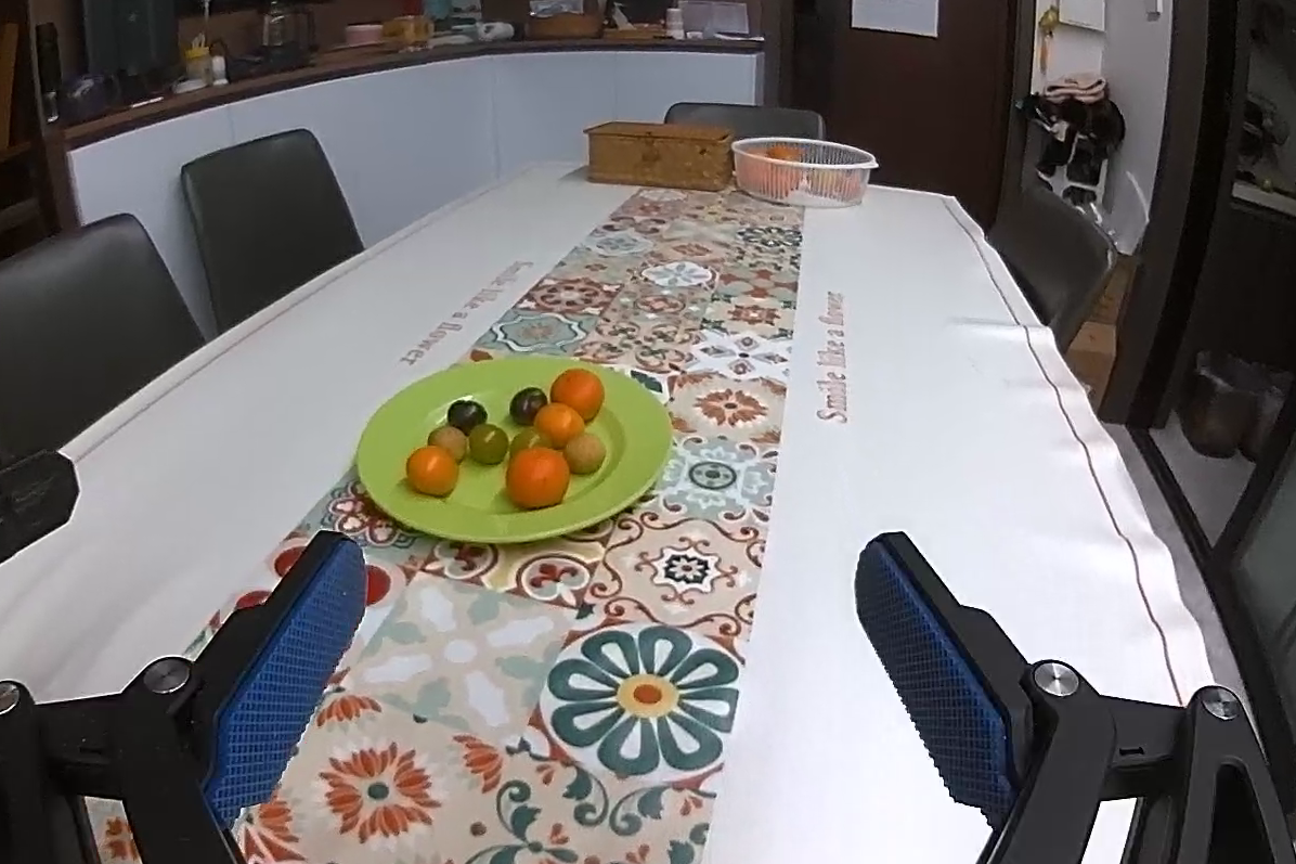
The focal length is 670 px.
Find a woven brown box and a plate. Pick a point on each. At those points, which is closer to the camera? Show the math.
Woven brown box: at (629, 154), depth: about 116.7 cm
Plate: at (634, 428), depth: about 47.0 cm
Compare the depths: 47.0 < 116.7
Closer to the camera: plate
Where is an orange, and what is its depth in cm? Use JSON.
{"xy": [538, 477], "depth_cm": 39.5}
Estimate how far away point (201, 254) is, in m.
1.041
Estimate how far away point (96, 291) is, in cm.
78.3
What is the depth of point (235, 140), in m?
1.146
